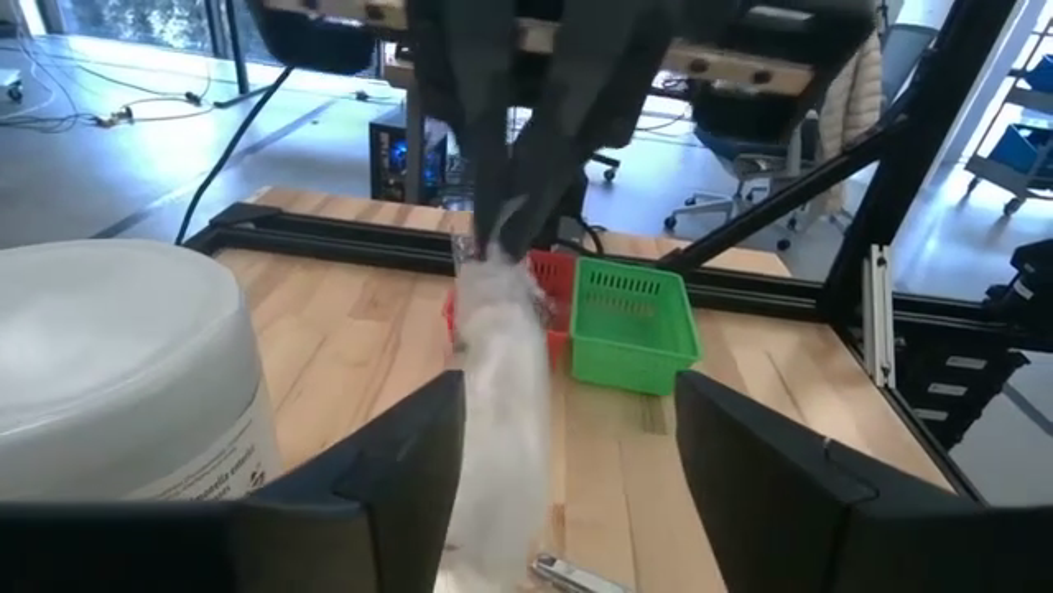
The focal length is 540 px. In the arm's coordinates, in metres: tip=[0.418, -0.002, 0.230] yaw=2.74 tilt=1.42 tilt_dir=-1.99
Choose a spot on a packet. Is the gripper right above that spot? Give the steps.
Packet: pixel (500, 387)
Spot straight below the gripper: below the picture
Gap right in the picture: about -0.016 m
Gap up in the picture: about 0.023 m
Picture right, in the arm's axes = (cos(yaw), sin(yaw)) = (cos(2.74), sin(2.74)) = (-0.920, 0.391)
Picture up, in the arm's axes = (-sin(yaw), cos(yaw)) = (-0.391, -0.920)
Move = gap right * picture right + gap up * picture up = -0.016 * (-0.920, 0.391) + 0.023 * (-0.391, -0.920) = (0.006, -0.027) m
Goal = tip + move = (0.418, -0.002) + (0.006, -0.027) = (0.424, -0.029) m
Distance to move = sqrt(0.006^2 + (-0.027)^2) = 0.028 m
Lined up (within 0.02 m)? 0.028 >= 0.02, so no
